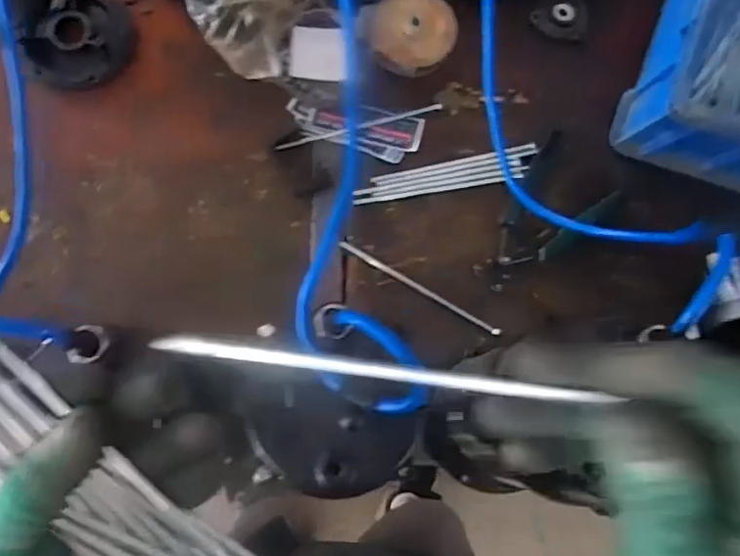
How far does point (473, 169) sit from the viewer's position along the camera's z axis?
626 millimetres

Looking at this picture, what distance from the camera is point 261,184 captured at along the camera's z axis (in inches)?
24.52

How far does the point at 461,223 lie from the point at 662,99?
0.223 metres

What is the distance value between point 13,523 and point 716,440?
249 mm

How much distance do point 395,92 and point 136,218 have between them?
32.2 centimetres

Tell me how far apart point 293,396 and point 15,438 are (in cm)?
14.6

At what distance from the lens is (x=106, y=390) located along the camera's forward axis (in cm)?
25.0

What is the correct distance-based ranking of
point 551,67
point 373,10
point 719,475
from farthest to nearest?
point 551,67
point 373,10
point 719,475

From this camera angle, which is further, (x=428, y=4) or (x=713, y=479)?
(x=428, y=4)

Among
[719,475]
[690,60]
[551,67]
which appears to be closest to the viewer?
[719,475]

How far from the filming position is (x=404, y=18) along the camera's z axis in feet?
2.016

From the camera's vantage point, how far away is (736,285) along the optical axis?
0.557 metres

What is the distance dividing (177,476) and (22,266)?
41.6cm

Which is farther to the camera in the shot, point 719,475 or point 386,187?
point 386,187

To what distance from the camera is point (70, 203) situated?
59.4cm

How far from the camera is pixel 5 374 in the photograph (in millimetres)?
245

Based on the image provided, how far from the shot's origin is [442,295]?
62.6 cm

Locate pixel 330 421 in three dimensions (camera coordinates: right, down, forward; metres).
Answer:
(-0.024, 0.085, 0.344)

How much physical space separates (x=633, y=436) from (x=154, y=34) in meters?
0.643

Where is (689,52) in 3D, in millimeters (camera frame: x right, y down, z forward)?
(292, -207, 553)

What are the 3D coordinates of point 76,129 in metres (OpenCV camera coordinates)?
(-0.312, -0.157, 0.602)

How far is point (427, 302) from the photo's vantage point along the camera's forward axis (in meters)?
0.625
